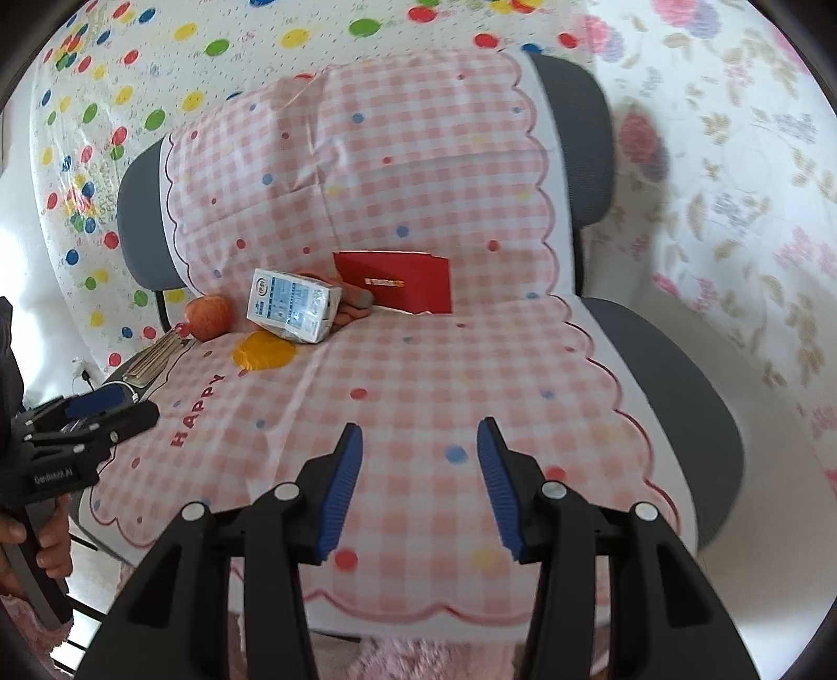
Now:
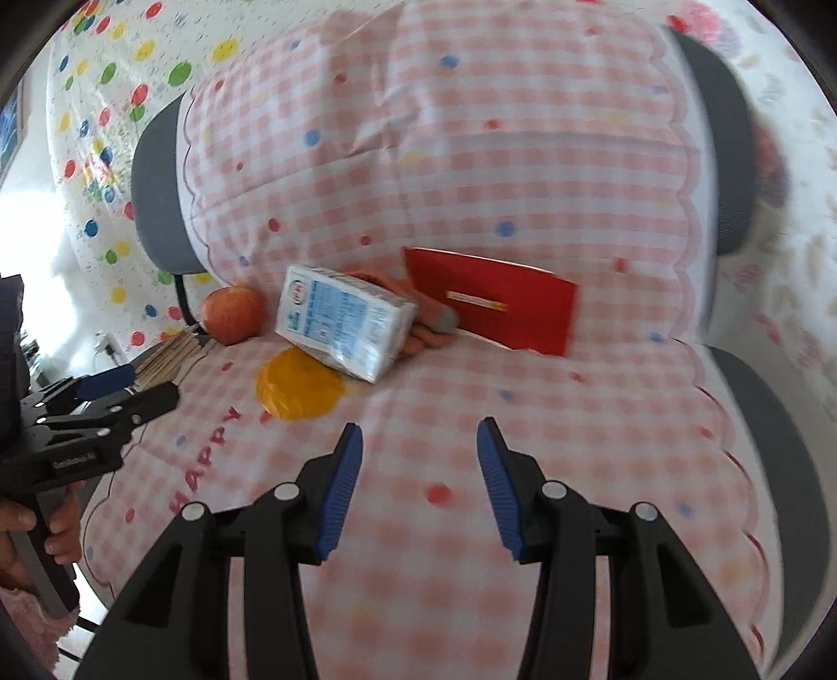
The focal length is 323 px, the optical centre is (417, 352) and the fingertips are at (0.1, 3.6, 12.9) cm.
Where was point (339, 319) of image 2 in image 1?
[291, 302]
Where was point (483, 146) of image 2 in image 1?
[381, 176]
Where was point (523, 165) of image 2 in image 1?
[411, 185]
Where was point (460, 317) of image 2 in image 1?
[374, 296]
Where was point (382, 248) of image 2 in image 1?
[318, 254]
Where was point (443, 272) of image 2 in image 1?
[361, 266]
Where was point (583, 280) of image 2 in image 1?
[463, 260]
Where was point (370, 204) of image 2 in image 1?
[308, 224]
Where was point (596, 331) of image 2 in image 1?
[478, 296]
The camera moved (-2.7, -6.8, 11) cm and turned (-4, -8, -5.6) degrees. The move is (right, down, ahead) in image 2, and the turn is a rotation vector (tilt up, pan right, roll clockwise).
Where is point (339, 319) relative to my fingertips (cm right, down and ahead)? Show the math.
Match in image 1: (291, 302)
Lens distortion: too large to triangulate
Depth by eye ≈ 25.3 cm
Right of the camera ≈ -6.3 cm
Down from the camera ≈ -2.6 cm
From the fingertips = (right, down, depth) - fingertips = (-6.3, -2.6, 25.3) - (0.1, 3.6, 12.9) = (-6.4, -6.2, 12.4) cm
Would closing now pinch that exact spot? no
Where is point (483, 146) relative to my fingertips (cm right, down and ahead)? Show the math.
Match in image 1: (381, 176)
Lens distortion: too large to triangulate
Depth by eye ≈ 21.7 cm
Right of the camera ≈ 5.3 cm
Down from the camera ≈ -16.6 cm
From the fingertips = (right, down, depth) - fingertips = (5.3, -16.6, 21.7) - (0.1, 3.6, 12.9) = (5.2, -20.2, 8.8) cm
Would closing now pinch that exact spot? no
